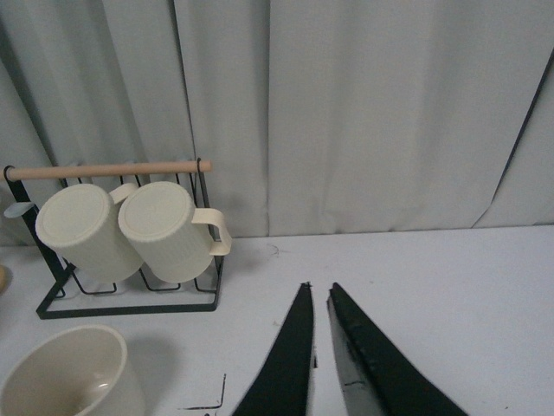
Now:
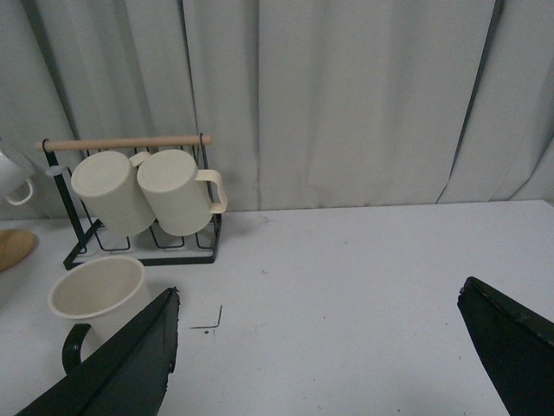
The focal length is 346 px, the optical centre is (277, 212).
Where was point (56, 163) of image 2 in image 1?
[23, 194]
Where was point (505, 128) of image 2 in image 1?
out of view
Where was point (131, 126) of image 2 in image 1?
[114, 145]
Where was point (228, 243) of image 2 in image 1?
[233, 282]
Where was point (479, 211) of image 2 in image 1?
[524, 238]
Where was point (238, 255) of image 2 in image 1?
[244, 299]
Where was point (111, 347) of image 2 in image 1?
on the gripper
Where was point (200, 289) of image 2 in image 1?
[199, 349]
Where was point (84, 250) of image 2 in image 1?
[61, 293]
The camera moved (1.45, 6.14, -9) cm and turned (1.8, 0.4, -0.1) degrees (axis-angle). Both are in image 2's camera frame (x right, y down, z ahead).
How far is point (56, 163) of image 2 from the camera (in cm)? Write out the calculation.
Match in image 1: (23, 194)
Lens distortion: small
Without the rotation = (23, 194) rotated by (-1.8, -0.4, 0.1) degrees = (20, 204)
Disparity in y = 204 - 163 = 41 px
Pixels from centre = 204 - 212 = -8 px
Depth = (focal length × move down - pixels from centre × move ahead) / disparity = (346 × 6.14 - (-8) × (-9)) / 41 = (2124.44 - 72) / 41 = 2052.44 / 41 = 50.1 cm
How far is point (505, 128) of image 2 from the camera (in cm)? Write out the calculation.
Match in image 1: out of view, so can't triangulate
Depth by eye ≈ 54.6 cm
